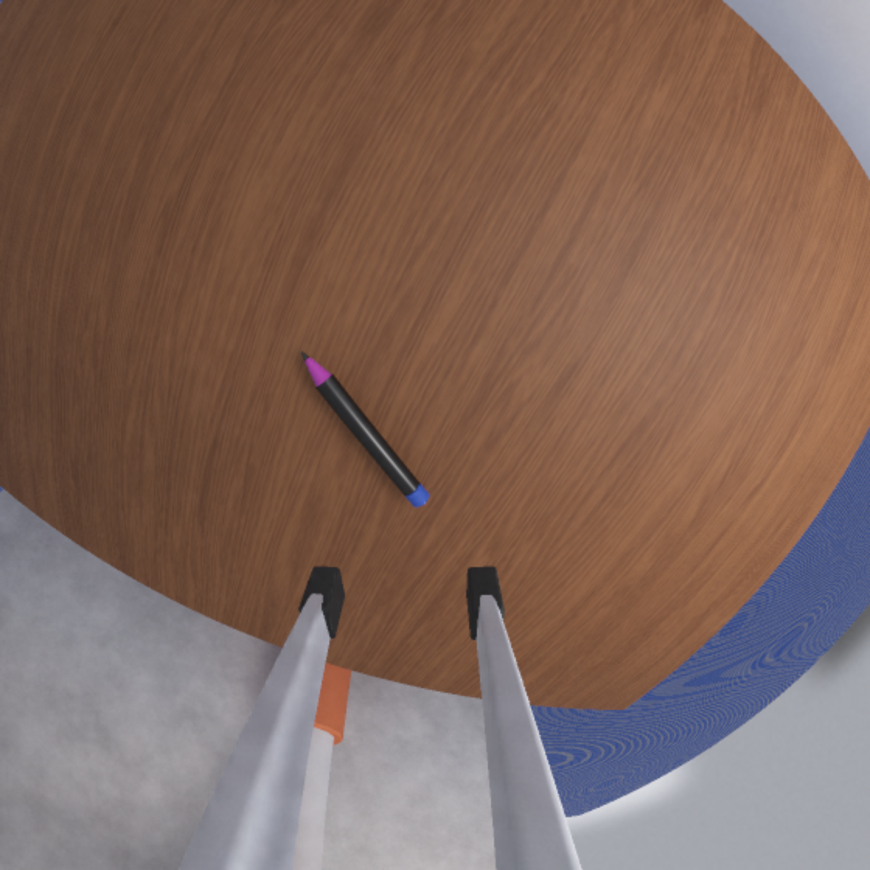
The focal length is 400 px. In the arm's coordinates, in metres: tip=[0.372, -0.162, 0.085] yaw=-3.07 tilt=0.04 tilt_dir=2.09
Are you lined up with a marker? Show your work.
Marker: pixel (365, 432)
Where the gripper would land: (412, 416)
Gap right in the picture ≈ -0.027 m
Gap up in the picture ≈ -0.005 m
Picture right, in the arm's axes = (cos(yaw), sin(yaw)) = (cos(-3.07), sin(-3.07)) = (-0.997, -0.072)
Picture up, in the arm's axes = (-sin(yaw), cos(yaw)) = (0.072, -0.997)
Move = gap right × picture right + gap up × picture up = -0.027 × (-0.997, -0.072) + (-0.005) × (0.072, -0.997) = (0.027, 0.007) m
New position = tip + move = (0.372, -0.162) + (0.027, 0.007) = (0.399, -0.155) m
Length of the move = √(0.027² + 0.007²) = 0.028 m
Lined up (within 0.02 m)? 0.028 ≥ 0.02, so no
